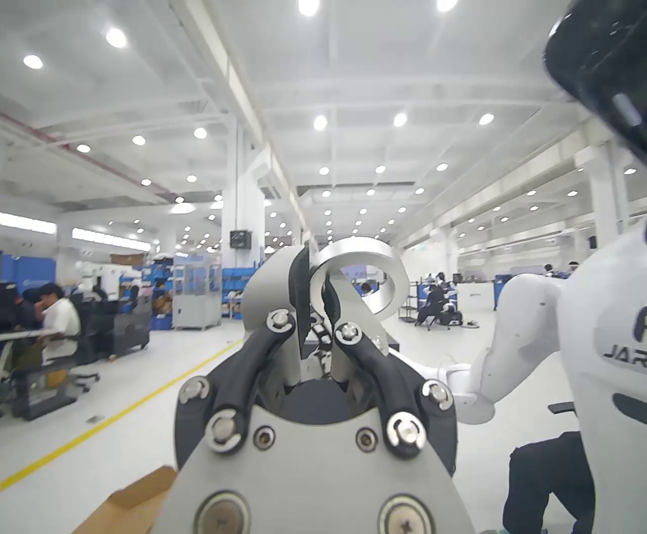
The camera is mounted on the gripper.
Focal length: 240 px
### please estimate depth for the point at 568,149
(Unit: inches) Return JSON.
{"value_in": 207.4}

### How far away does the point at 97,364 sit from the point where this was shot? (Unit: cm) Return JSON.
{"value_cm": 341.1}

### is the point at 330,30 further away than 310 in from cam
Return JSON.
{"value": false}

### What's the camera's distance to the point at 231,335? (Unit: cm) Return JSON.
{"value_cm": 554.8}

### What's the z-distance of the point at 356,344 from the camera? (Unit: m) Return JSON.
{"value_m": 0.085}

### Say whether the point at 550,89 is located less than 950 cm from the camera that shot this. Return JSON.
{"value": true}

